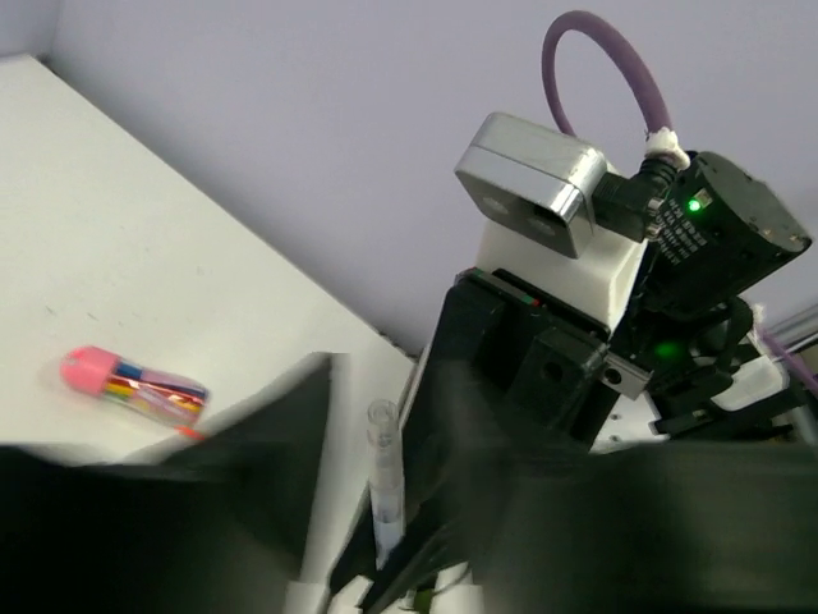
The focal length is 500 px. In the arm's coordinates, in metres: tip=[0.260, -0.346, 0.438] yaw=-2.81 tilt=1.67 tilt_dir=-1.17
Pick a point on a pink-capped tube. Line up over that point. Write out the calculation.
Pink-capped tube: at (134, 381)
Where the gripper would land: below the picture
Error right in the picture ~ -0.055 m
Error up in the picture ~ 0.204 m
Picture right, in the arm's axes = (cos(yaw), sin(yaw)) = (cos(-2.81), sin(-2.81)) = (-0.946, -0.326)
Picture up, in the arm's axes = (-sin(yaw), cos(yaw)) = (0.326, -0.946)
Move = error right * picture right + error up * picture up = -0.055 * (-0.946, -0.326) + 0.204 * (0.326, -0.946) = (0.119, -0.175) m
New position = tip + move = (0.260, -0.346) + (0.119, -0.175) = (0.379, -0.521) m
Length of the move = sqrt(0.119**2 + (-0.175)**2) = 0.212 m
Lined up to begin with (within 0.02 m)? 0.212 >= 0.02, so no
